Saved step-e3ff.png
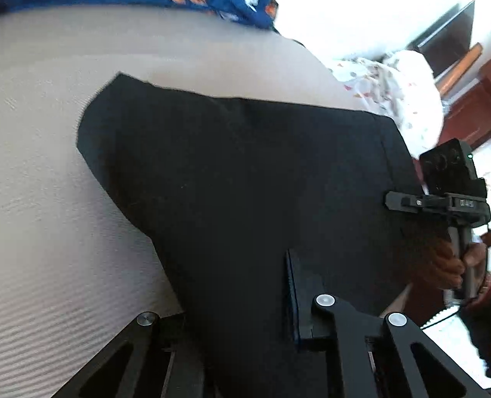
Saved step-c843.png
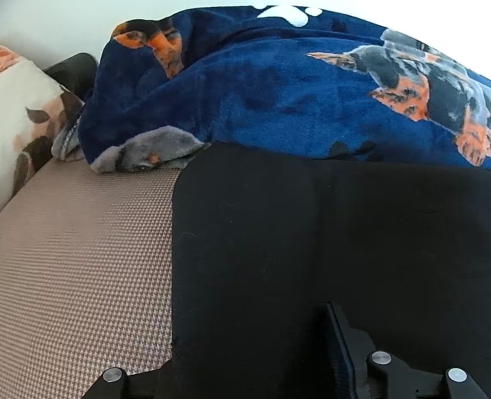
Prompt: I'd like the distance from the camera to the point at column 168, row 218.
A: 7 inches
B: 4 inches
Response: A

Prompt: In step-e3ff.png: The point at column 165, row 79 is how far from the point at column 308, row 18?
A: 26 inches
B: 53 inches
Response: A

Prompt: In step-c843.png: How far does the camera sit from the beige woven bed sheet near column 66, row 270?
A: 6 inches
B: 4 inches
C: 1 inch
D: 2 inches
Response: A

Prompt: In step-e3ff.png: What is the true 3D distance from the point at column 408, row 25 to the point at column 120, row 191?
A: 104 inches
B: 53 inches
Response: B

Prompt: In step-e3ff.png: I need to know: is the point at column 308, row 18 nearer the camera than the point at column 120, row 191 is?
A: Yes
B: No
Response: B

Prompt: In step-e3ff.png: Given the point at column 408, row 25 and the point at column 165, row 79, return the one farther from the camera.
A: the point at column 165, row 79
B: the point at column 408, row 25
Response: B

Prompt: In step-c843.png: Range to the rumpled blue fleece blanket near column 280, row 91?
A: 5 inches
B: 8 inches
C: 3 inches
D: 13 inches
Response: B

